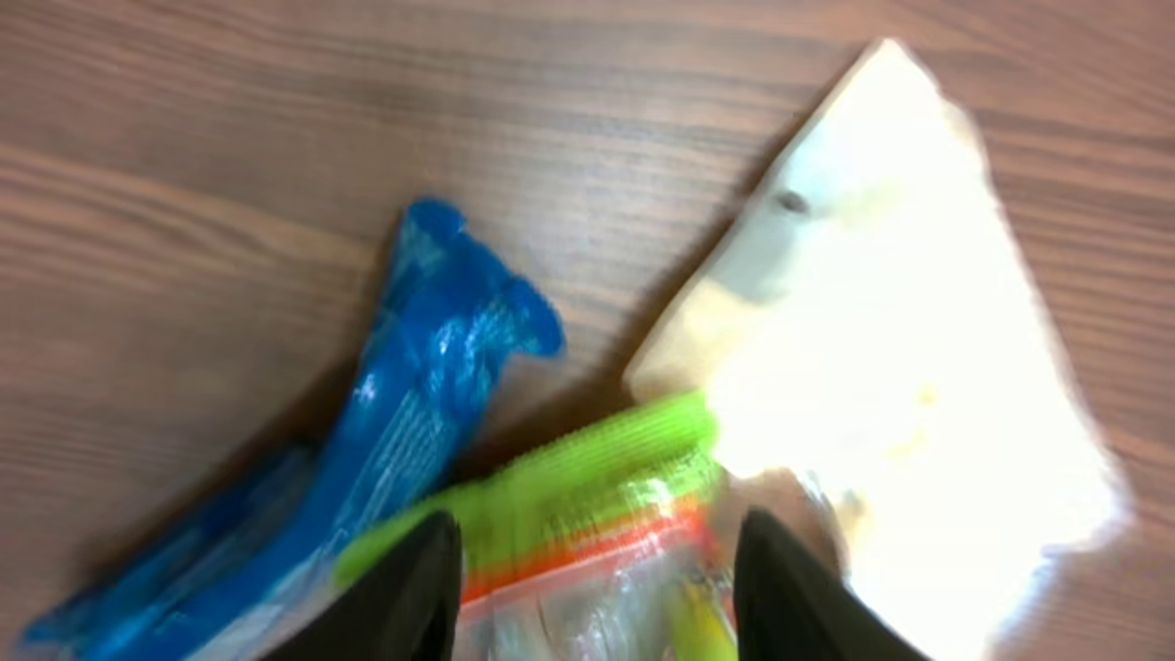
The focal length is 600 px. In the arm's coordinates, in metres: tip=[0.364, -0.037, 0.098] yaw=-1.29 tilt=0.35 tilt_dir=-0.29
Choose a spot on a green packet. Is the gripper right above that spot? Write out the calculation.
Green packet: pixel (626, 474)
Going straight down, the gripper lands at: (525, 381)
Error right in the image ≈ 0.024 m
Error up in the image ≈ -0.016 m
Image right, in the arm's axes = (cos(yaw), sin(yaw)) = (cos(-1.29), sin(-1.29)) = (0.277, -0.961)
Image up, in the arm's axes = (-sin(yaw), cos(yaw)) = (0.961, 0.277)
Move = error right × image right + error up × image up = 0.024 × (0.277, -0.961) + (-0.016) × (0.961, 0.277) = (-0.009, -0.027) m
Target = tip + move = (0.364, -0.037) + (-0.009, -0.027) = (0.355, -0.064) m
Length of the move = √((-0.009)² + (-0.027)²) = 0.028 m
Lined up (within 0.02 m)? 0.028 ≥ 0.02, so no
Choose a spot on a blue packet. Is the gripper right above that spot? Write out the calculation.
Blue packet: pixel (230, 584)
Going straight down, the gripper lands at: (525, 381)
Error right in the image ≈ -0.081 m
Error up in the image ≈ -0.041 m
Image right, in the arm's axes = (cos(yaw), sin(yaw)) = (cos(-1.29), sin(-1.29)) = (0.277, -0.961)
Image up, in the arm's axes = (-sin(yaw), cos(yaw)) = (0.961, 0.277)
Move = error right × image right + error up × image up = -0.081 × (0.277, -0.961) + (-0.041) × (0.961, 0.277) = (-0.062, 0.066) m
Target = tip + move = (0.364, -0.037) + (-0.062, 0.066) = (0.302, 0.029) m
Length of the move = √((-0.062)² + 0.066²) = 0.091 m
Lined up (within 0.02 m)? 0.091 ≥ 0.02, so no
